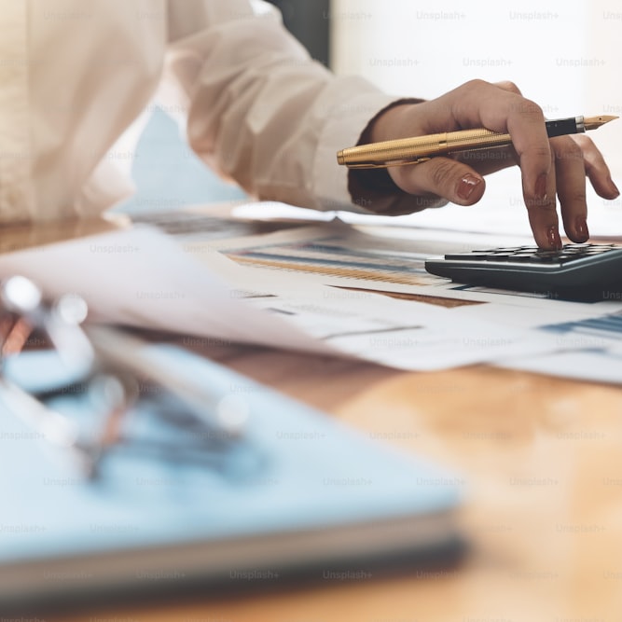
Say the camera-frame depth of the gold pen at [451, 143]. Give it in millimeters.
653

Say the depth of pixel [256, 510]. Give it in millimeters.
356

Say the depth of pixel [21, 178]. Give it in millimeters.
833

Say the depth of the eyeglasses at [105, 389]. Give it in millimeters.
402

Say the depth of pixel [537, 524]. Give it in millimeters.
369

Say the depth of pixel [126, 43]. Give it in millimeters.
853

